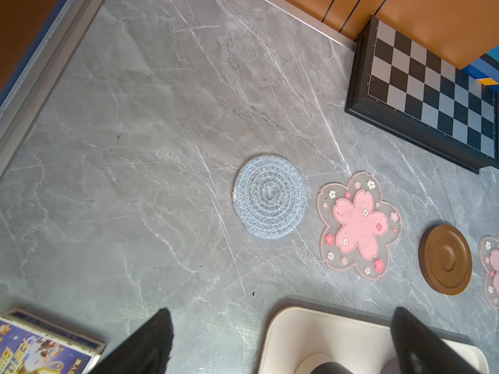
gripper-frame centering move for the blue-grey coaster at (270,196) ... 0.01 meters to the left, then 0.05 meters down
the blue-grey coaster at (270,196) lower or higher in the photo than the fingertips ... Higher
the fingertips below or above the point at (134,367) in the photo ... Above
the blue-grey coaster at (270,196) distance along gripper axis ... 0.21 meters
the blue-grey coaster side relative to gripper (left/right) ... Left
